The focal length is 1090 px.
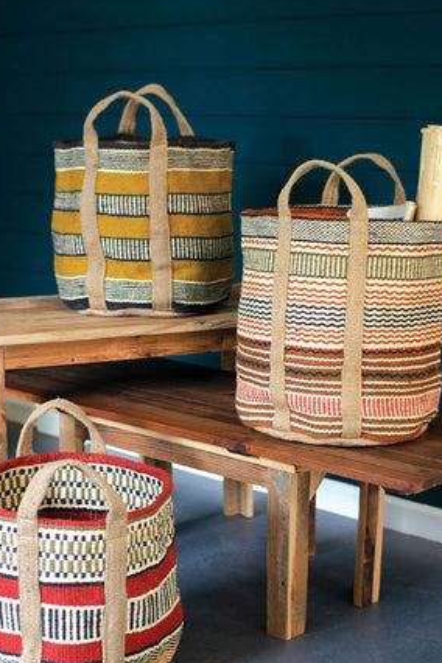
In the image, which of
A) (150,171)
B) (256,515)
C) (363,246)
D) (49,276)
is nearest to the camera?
(363,246)

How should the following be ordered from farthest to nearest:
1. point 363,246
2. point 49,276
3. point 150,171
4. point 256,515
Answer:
point 49,276 → point 256,515 → point 150,171 → point 363,246

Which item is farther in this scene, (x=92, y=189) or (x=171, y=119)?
(x=171, y=119)

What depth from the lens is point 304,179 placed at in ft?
11.2

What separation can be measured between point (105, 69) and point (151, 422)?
5.76 ft

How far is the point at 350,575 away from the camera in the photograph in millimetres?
2913

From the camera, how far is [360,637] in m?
2.53

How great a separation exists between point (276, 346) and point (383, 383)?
0.82ft

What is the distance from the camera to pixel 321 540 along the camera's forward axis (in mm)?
3171

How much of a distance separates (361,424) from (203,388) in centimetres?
75

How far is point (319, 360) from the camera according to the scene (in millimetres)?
2375

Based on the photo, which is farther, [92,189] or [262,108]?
[262,108]

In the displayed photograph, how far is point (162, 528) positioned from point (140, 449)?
0.57 metres

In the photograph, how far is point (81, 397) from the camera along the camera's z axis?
2.93 metres

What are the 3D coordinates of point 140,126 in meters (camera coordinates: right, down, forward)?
(-0.28, -0.72, 3.86)

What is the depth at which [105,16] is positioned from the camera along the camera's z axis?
12.9ft

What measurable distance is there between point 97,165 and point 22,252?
166 centimetres

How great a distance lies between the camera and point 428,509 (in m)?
3.21

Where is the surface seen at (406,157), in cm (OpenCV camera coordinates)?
(53, -49, 314)

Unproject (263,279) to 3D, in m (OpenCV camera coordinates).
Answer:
(0.10, -0.12, 2.44)

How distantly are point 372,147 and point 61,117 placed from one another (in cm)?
143

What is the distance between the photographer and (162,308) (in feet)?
9.47

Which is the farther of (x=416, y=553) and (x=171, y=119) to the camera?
(x=171, y=119)
